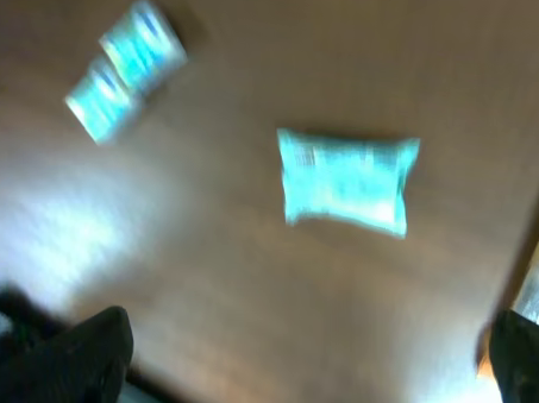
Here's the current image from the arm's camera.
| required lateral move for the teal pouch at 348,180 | right |
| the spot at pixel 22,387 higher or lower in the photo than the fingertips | lower |
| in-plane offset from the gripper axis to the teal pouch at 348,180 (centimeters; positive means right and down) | (3.5, 7.4) |
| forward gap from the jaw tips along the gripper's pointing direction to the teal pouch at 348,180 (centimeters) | 26.4 |
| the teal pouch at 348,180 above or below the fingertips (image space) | above |
